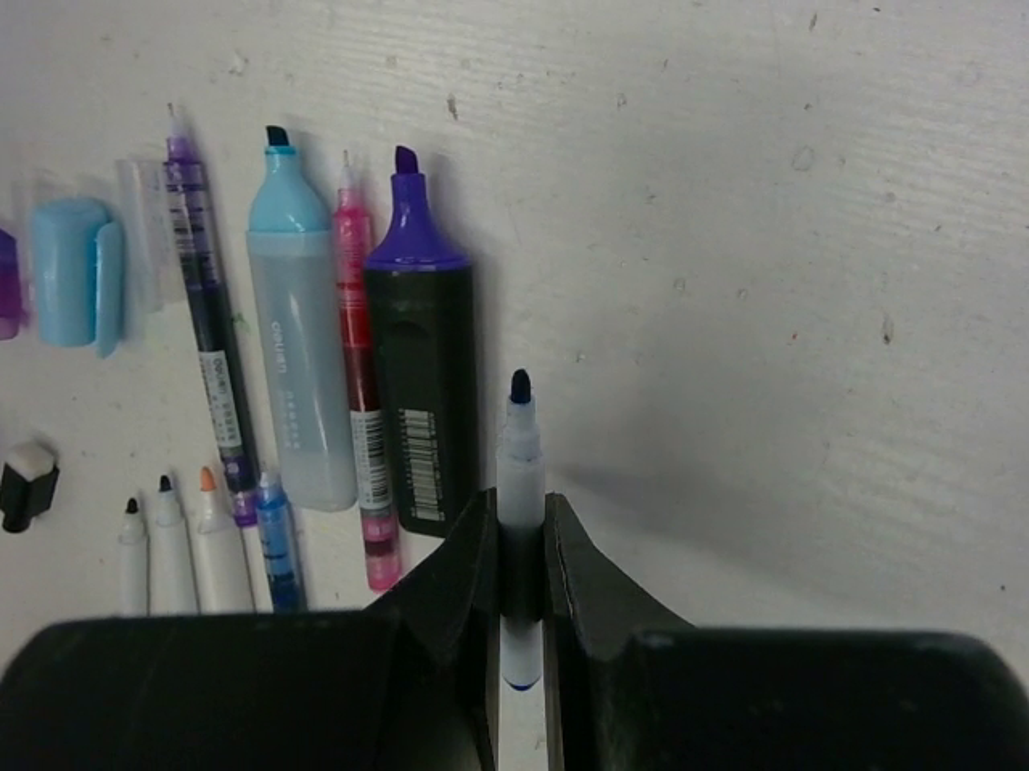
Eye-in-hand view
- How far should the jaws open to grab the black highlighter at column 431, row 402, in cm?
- 2.6 centimetres
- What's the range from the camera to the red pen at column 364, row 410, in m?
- 0.168 metres
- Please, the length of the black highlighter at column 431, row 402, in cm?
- 9.7 centimetres
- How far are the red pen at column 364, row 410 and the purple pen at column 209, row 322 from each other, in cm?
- 5.2 centimetres
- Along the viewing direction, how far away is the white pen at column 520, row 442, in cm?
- 11.4 centimetres
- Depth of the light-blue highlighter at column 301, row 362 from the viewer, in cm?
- 16.4 centimetres
